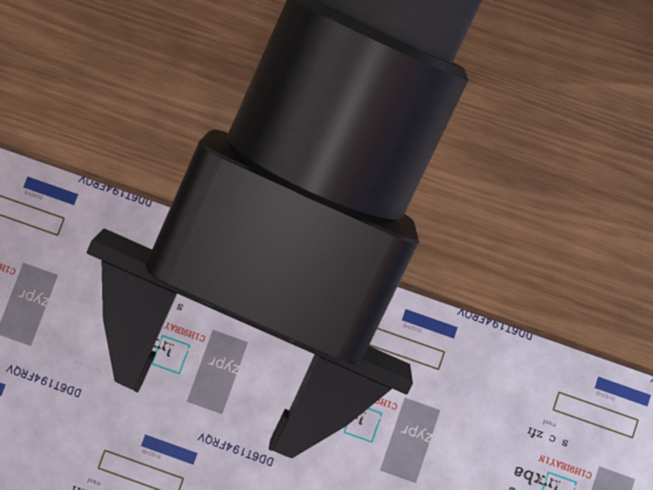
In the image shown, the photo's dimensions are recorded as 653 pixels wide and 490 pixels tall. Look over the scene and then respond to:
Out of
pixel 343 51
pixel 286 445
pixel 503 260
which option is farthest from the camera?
pixel 503 260

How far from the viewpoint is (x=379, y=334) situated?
1.639 metres

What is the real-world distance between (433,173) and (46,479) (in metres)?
0.957

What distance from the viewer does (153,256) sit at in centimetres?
43.5

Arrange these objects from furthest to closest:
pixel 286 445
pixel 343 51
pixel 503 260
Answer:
pixel 503 260 → pixel 286 445 → pixel 343 51

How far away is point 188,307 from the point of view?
1.643 m

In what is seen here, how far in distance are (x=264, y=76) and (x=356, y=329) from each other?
9.8 cm

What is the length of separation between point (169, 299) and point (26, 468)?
4.103ft

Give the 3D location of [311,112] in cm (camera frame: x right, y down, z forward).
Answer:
(-0.5, -4.6, 40.8)

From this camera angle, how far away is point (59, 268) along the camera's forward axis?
5.408ft

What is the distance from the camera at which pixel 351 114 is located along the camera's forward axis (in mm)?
406

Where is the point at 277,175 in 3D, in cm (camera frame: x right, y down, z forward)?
(-1.7, -2.4, 41.4)

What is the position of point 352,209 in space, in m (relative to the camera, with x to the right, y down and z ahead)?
(0.009, -0.013, 0.417)

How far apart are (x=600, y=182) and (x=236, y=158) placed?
0.491 m

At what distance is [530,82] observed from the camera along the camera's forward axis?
870 mm

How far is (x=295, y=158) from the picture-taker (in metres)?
0.411

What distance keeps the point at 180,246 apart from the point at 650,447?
1.322 m

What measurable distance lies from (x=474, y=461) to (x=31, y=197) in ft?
2.346

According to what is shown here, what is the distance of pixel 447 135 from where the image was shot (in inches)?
34.04

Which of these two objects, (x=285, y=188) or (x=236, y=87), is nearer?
(x=285, y=188)

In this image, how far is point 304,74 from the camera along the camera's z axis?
40.9 cm
